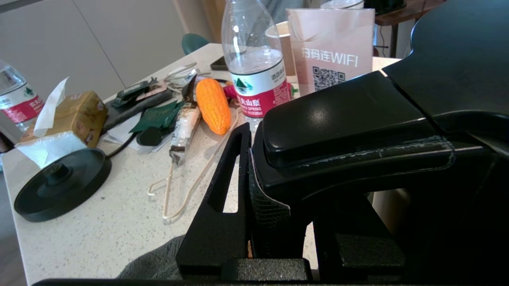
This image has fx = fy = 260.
After mirroring the image left-to-right, is the cloth at column 154, row 266 on the right or left side? right
After mirroring the image left-to-right, is the cloth at column 154, row 266 on the left or right side? right
